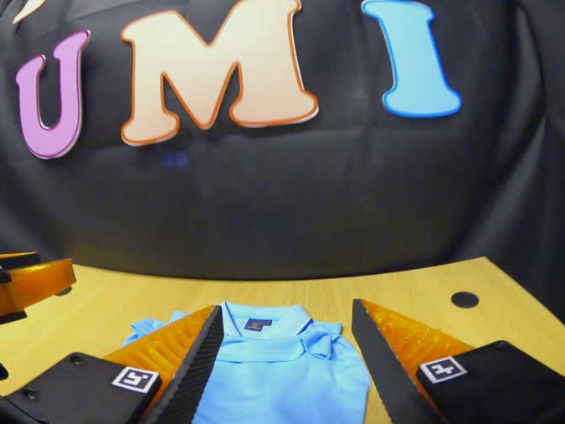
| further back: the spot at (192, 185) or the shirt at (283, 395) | the spot at (192, 185) |
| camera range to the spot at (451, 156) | 428 millimeters |
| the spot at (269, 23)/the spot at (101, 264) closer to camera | the spot at (269, 23) |
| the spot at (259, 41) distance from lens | 364 millimeters |
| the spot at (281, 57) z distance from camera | 374 millimeters |
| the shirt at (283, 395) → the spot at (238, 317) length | 187 millimeters |
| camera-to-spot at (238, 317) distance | 409 millimeters |
